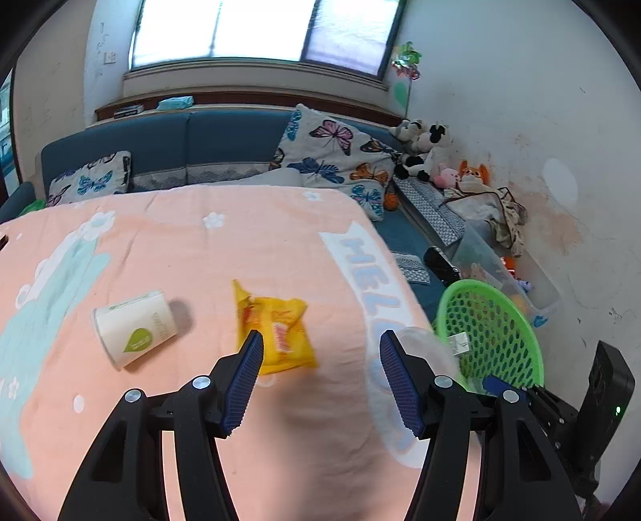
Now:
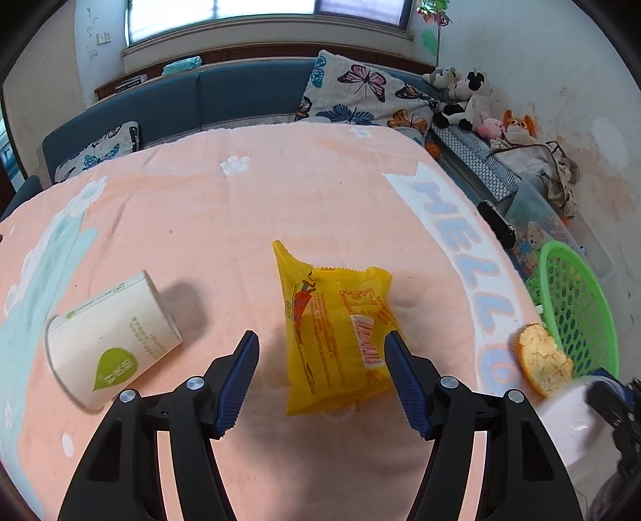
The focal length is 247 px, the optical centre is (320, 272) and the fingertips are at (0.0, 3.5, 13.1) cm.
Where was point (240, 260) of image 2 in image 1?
[213, 290]
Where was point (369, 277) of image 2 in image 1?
[291, 304]
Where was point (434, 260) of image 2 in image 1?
[343, 296]
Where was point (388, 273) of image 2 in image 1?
[305, 302]
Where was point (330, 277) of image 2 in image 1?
[266, 302]
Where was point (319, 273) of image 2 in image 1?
[259, 300]
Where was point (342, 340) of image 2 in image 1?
[267, 337]
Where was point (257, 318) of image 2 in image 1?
[223, 324]
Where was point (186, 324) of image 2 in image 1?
[179, 324]
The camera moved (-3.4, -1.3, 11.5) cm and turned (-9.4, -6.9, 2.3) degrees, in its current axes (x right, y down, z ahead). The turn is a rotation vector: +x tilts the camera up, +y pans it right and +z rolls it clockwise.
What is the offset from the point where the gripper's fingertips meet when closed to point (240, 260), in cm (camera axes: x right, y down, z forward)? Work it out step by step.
Same point in image 1: (213, 290)
Lens distortion: small
Without the rotation = (213, 290) rotated by (9.4, 6.9, -2.3) degrees = (247, 253)
Disparity in x = 247 − 240 = 7 px, too small to triangulate
Depth ≈ 18.9 cm
Right of the camera ≈ -6.3 cm
Down from the camera ≈ -0.9 cm
Offset = (right, down, depth) − fingertips = (-6.3, -0.9, 18.9) − (0.0, 3.5, 13.1) = (-6.3, -4.4, 5.8) cm
Between the fingers? no
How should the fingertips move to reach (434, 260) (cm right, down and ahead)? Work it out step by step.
Same point in image 1: (343, 296)
Lens distortion: too large to triangulate
Depth ≈ 21.1 cm
Right of the camera ≈ 10.5 cm
Down from the camera ≈ -1.1 cm
Offset = (right, down, depth) − fingertips = (10.5, -1.1, 21.1) − (0.0, 3.5, 13.1) = (10.5, -4.6, 8.0) cm
Between the fingers? no
